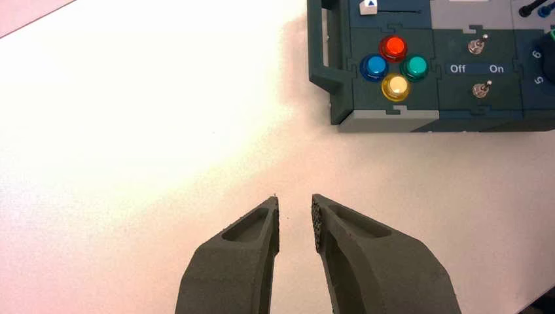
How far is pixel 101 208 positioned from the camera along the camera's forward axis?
1.269 feet

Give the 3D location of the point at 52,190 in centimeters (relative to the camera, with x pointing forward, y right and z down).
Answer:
(38.8, -31.0, 4.5)

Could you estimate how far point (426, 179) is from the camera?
0.402 m

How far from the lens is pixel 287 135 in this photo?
0.405m

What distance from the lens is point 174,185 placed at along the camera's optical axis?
0.393m

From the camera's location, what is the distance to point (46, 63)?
411mm

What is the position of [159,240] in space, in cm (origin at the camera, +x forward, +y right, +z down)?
(38.3, -15.9, 11.2)

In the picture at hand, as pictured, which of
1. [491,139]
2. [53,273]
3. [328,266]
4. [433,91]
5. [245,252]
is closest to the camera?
[245,252]

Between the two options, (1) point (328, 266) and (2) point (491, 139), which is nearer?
(1) point (328, 266)

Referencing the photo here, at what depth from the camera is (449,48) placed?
334 mm

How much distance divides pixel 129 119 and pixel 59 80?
0.392ft

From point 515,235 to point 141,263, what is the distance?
518 mm

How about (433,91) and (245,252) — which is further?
(433,91)

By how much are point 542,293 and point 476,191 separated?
0.159 meters

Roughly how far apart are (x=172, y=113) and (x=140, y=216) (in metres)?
0.151

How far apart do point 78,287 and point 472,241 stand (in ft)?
1.773

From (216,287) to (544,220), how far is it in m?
0.517

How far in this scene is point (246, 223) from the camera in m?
0.103

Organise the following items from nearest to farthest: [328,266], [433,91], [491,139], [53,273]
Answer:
[328,266] < [433,91] < [53,273] < [491,139]

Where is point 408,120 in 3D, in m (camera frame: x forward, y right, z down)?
(0.330, 0.154, -0.045)

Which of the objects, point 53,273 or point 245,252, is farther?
point 53,273

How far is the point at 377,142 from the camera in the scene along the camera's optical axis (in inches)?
16.03

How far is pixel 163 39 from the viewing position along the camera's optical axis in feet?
1.377
